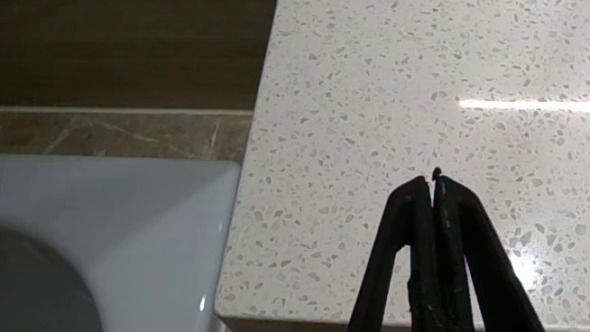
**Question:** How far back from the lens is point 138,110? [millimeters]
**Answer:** ~678 mm.

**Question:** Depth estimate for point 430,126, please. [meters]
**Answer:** ~0.311 m.

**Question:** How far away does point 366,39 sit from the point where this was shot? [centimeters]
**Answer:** ~35.1 cm.

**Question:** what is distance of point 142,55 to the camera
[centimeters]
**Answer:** ~60.5 cm.

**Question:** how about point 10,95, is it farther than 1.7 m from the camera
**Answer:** Nope.

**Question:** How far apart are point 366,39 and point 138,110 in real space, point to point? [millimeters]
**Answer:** ~388 mm.

